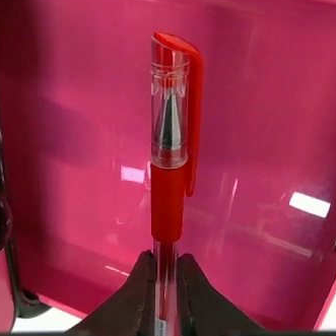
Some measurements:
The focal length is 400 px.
Prompt: you're the gripper. is the red pen at (169, 156) less than 1.3 in from your fingertips?
Response: Nope

